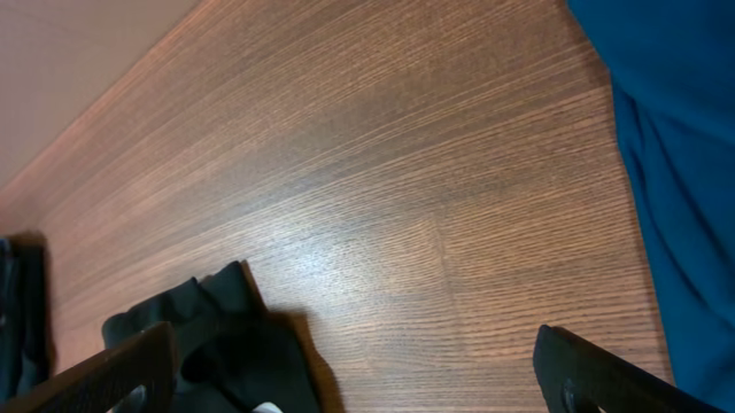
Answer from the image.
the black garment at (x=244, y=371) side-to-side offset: 10 centimeters left.
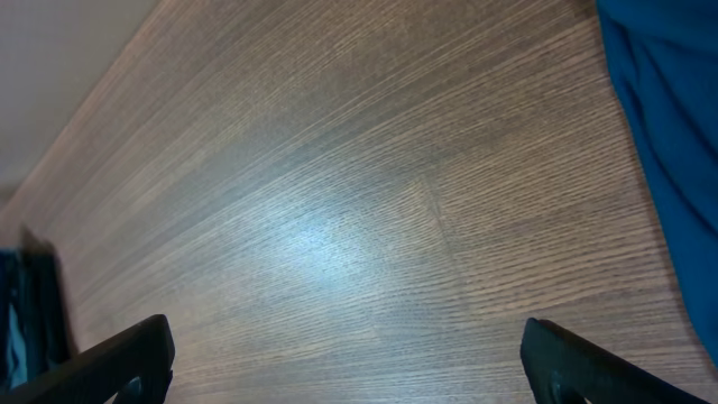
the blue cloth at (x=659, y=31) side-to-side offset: 13 centimeters right.
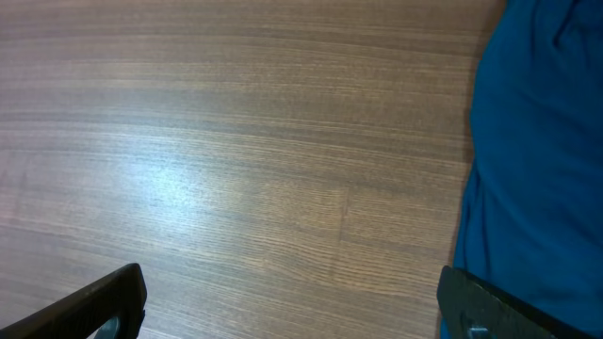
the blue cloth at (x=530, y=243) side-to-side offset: 20 centimeters right.
